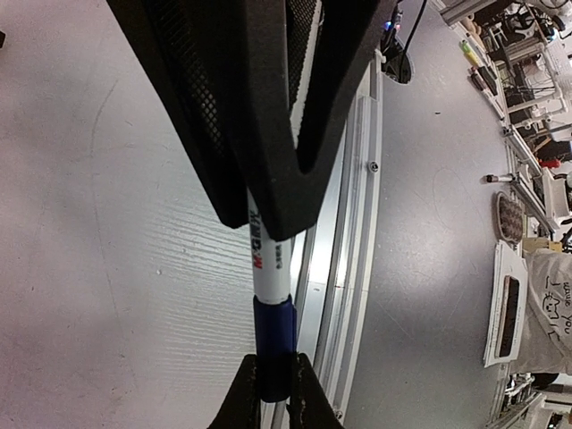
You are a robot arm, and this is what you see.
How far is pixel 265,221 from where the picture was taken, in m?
0.064 meters.

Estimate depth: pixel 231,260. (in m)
0.227 meters.

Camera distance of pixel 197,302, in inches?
8.2 inches.

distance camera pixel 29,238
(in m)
0.158 meters.

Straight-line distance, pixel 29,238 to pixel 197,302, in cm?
13.1 centimeters.

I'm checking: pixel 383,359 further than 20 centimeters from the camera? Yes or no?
Yes.

